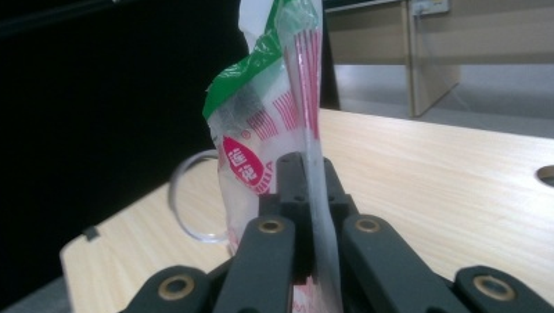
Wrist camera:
the surface at (549, 255) range from camera ... 28.7 cm
dist the surface at (51, 143) to the surface at (186, 140) ... 43.2 cm
the surface at (186, 140)/the surface at (327, 49) closer to camera ... the surface at (186, 140)
the surface at (470, 69) distance to camera ... 207.3 cm
closest to lens, the surface at (51, 143) or the surface at (182, 10) ... the surface at (51, 143)
